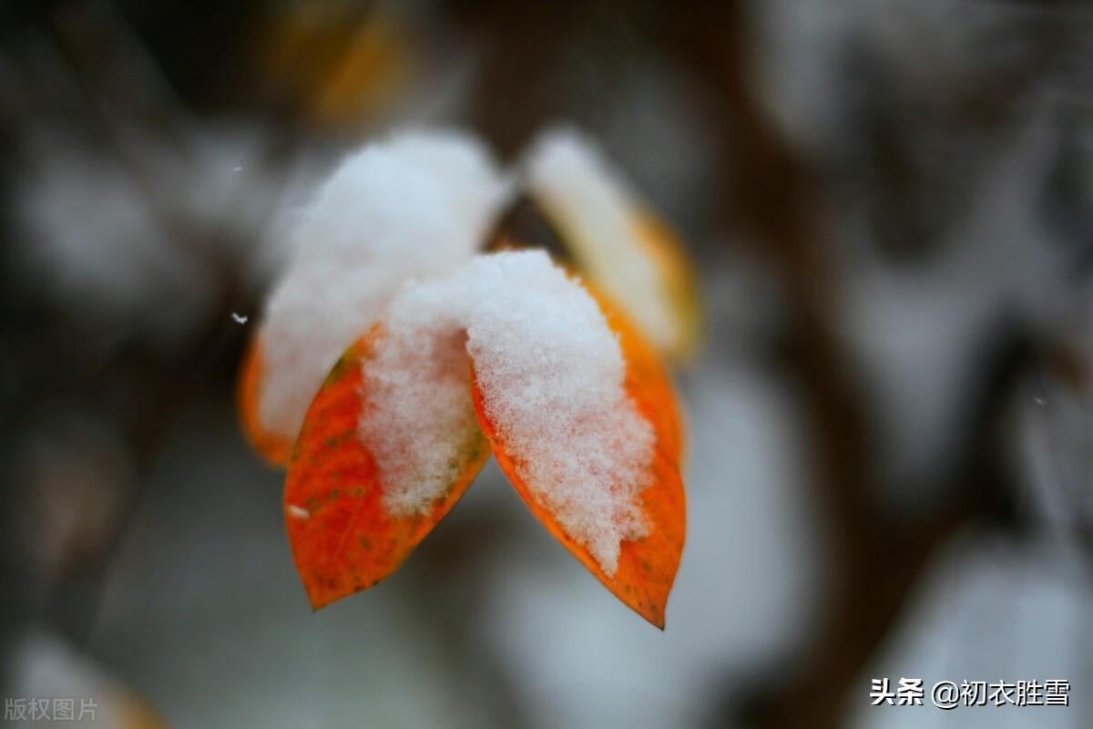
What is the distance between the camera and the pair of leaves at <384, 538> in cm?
Its depth is about 14.4cm.
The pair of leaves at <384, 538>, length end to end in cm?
6.0cm or so.
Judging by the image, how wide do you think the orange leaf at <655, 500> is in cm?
Probably around 2.4cm.
